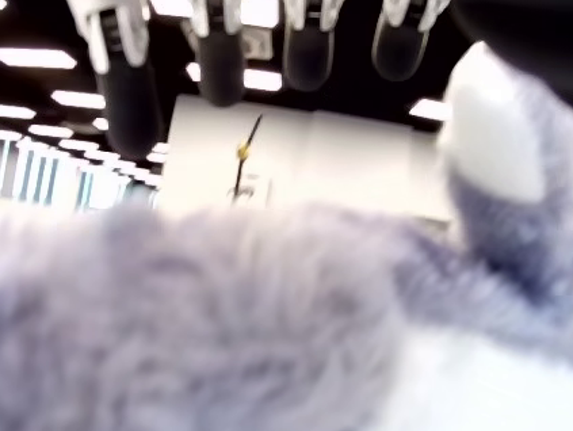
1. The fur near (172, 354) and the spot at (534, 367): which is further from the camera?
That would be the spot at (534, 367).
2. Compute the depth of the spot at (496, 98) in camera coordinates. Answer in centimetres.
That's 12.2 centimetres.
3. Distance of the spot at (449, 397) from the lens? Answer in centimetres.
I'd estimate 11.6 centimetres.
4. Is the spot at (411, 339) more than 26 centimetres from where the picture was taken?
No.
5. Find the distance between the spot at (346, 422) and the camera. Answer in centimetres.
9.7 centimetres.
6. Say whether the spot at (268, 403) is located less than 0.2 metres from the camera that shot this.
Yes.
